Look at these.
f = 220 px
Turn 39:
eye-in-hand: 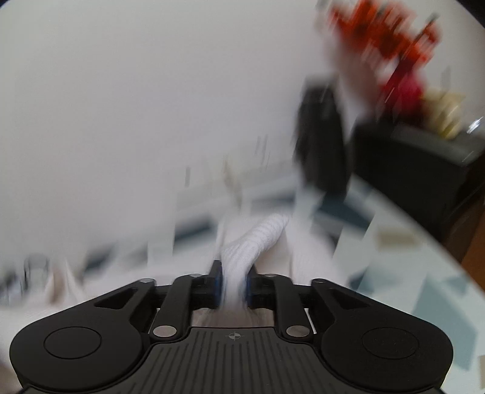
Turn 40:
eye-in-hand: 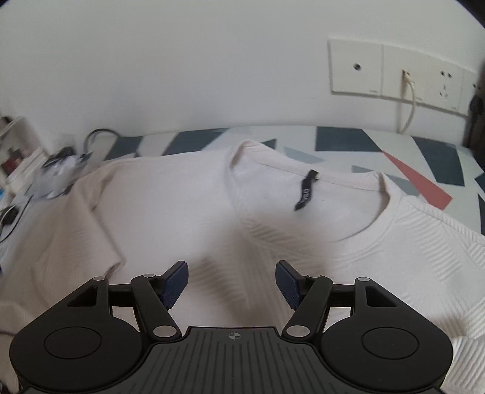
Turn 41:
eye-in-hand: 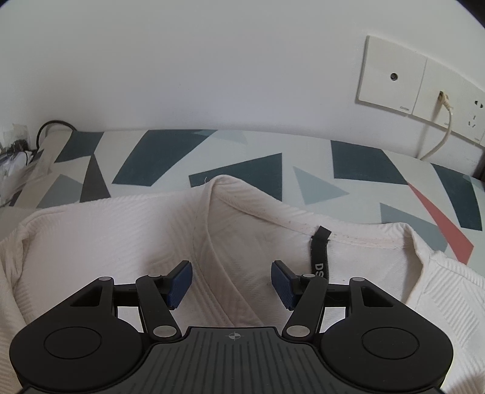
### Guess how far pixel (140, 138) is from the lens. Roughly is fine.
0.31 meters

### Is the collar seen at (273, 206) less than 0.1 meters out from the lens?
No

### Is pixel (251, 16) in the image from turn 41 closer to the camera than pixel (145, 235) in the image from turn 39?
Yes

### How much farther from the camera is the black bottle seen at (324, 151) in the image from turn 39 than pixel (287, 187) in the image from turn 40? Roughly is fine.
0.15 meters

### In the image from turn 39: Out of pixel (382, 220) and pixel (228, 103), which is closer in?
Pixel (382, 220)

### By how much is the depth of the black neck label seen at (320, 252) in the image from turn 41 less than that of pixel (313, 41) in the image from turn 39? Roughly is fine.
0.20 meters

